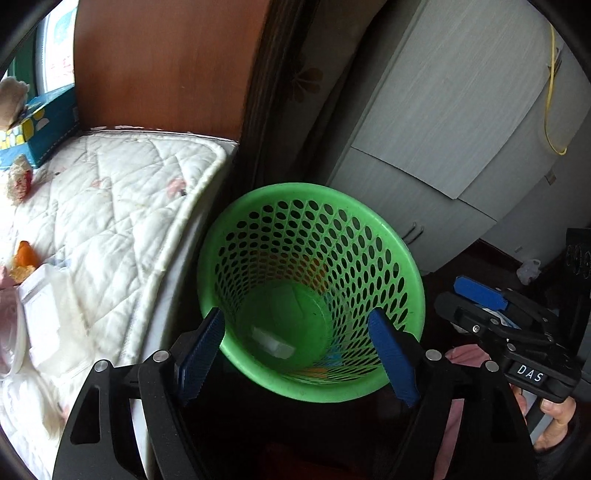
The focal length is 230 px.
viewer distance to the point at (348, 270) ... 15 inches
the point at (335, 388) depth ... 7 inches
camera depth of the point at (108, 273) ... 5 inches
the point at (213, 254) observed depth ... 9 inches
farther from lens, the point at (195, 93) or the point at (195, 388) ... the point at (195, 93)
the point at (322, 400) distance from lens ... 7 inches
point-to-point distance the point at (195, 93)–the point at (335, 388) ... 14 inches
